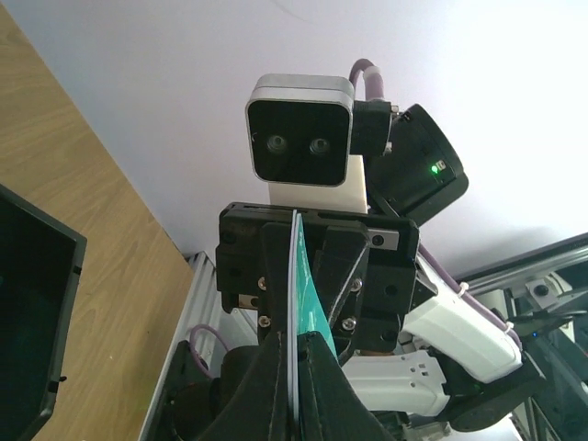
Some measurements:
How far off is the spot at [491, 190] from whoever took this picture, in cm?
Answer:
64.3cm.
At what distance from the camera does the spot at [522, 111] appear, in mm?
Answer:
567mm.
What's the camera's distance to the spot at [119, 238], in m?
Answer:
0.478m.
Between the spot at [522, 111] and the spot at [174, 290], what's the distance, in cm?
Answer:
61.5cm.
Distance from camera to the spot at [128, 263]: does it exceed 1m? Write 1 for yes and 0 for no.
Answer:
0
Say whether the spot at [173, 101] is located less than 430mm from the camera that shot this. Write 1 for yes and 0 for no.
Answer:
0
